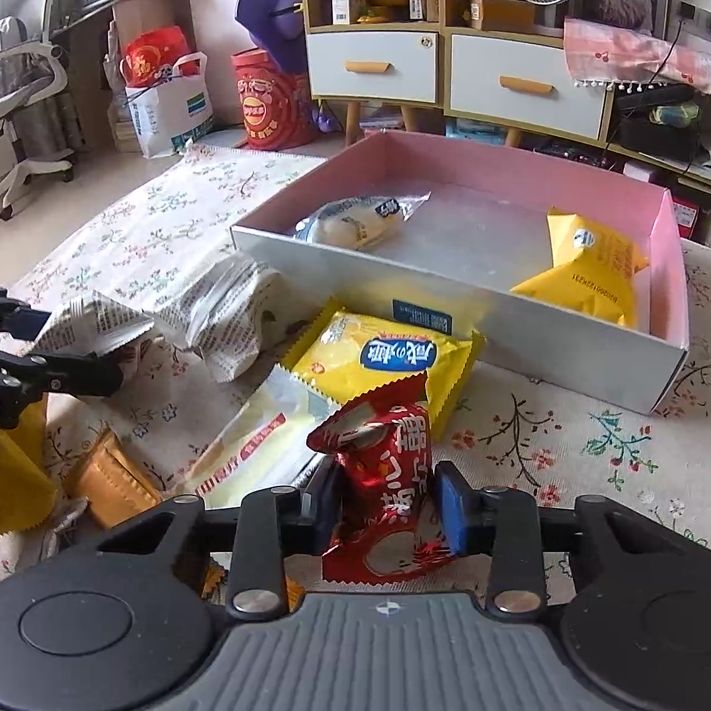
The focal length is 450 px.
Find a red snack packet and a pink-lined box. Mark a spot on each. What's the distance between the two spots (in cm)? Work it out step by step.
Red snack packet: pixel (379, 436), depth: about 12.6 cm
Pink-lined box: pixel (476, 238), depth: about 30.4 cm
Offset across the image: about 12.7 cm
Depth offset = 30.4 - 12.6 = 17.8 cm
Distance = sqrt(offset across the image^2 + depth offset^2) = sqrt(12.7^2 + 17.8^2) = 21.9 cm
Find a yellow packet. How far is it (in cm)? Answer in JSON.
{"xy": [346, 355], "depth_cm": 20.2}
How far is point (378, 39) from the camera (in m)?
0.872
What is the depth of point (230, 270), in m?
0.216
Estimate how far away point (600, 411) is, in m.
0.199
